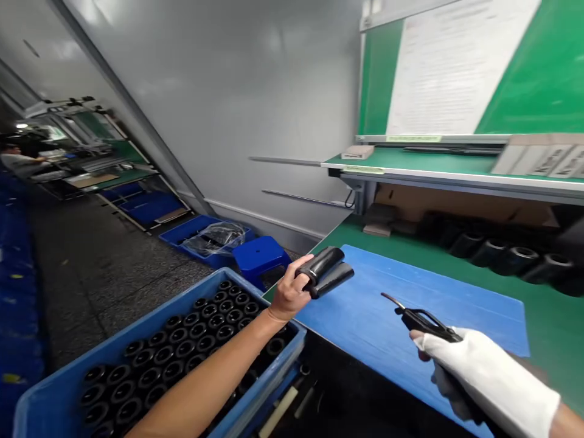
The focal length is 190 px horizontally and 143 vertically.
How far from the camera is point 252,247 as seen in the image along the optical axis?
52.06 inches

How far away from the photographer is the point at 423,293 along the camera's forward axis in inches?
19.27

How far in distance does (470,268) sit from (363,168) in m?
0.541

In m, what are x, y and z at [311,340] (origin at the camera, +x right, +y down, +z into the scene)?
(0.085, 0.688, 0.799)

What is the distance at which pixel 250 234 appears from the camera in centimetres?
186.5

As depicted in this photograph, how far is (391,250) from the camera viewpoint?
0.651m

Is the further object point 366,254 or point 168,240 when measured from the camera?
point 168,240

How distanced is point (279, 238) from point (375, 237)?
1005 millimetres

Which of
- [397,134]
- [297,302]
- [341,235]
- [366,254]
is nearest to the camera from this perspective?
[297,302]

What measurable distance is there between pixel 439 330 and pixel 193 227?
251.7 cm

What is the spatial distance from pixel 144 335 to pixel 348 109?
1.150 meters

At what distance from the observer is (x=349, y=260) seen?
643mm

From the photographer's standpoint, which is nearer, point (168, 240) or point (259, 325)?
point (259, 325)

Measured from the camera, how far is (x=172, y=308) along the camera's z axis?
0.633m

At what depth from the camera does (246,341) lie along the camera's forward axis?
0.335 meters

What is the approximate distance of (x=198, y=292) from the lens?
2.242 feet

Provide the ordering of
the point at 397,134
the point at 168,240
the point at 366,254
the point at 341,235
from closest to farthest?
the point at 397,134, the point at 366,254, the point at 341,235, the point at 168,240

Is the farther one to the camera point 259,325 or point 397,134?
point 397,134

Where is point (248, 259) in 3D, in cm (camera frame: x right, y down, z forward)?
(-26.6, 33.4, 120.4)

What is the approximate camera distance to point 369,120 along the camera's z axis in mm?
556

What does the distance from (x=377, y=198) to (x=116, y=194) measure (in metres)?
3.529

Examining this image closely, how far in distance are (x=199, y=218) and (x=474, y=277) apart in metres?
2.557

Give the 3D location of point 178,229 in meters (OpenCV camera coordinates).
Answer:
(-1.361, 0.167, 2.366)
